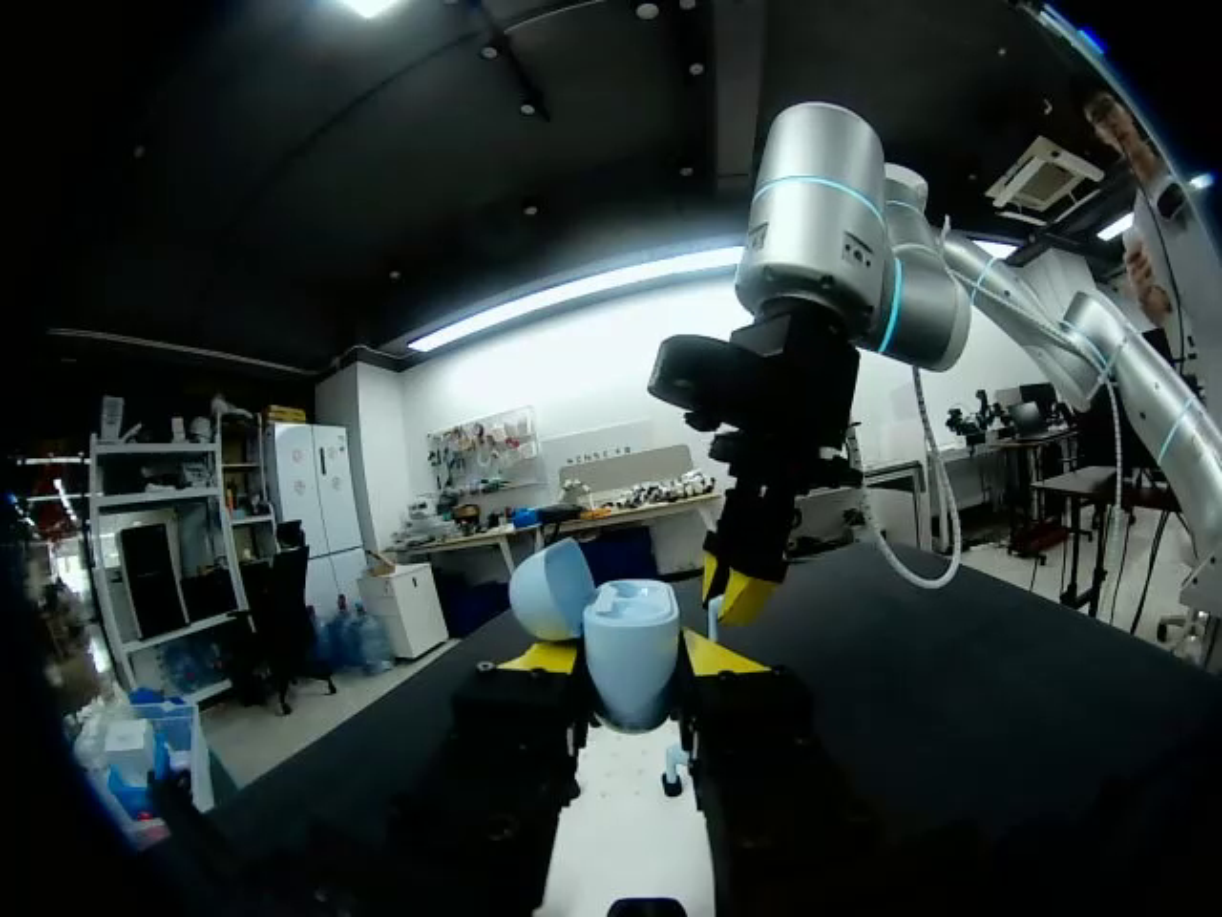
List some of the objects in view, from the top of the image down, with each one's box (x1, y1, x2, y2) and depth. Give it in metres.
white refrigerator: [265, 424, 367, 617], 2.453 m
white cabinet: [359, 564, 449, 659], 2.272 m
large water bottle: [327, 594, 353, 671], 2.033 m
large water bottle: [355, 602, 393, 674], 2.055 m
large water bottle: [307, 606, 336, 667], 1.932 m

